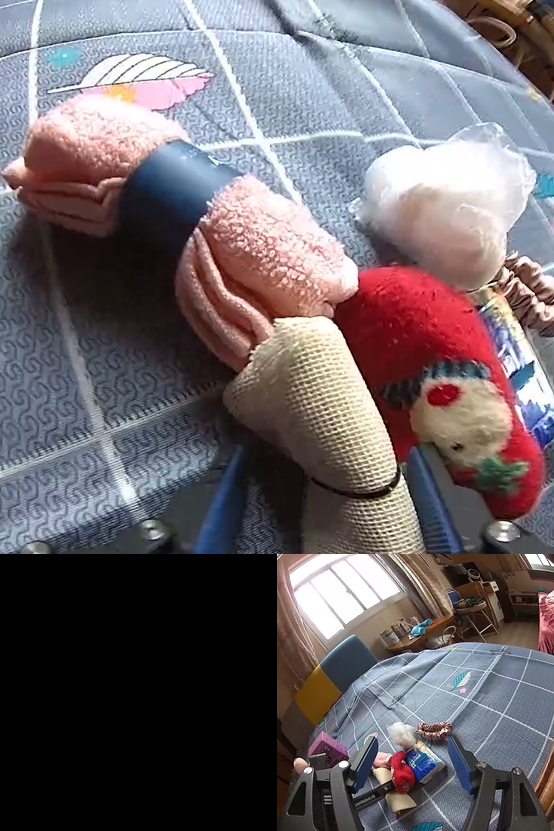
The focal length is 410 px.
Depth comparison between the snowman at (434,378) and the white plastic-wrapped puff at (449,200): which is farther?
The white plastic-wrapped puff.
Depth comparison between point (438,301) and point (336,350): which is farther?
Point (438,301).
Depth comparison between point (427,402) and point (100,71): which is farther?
Point (100,71).
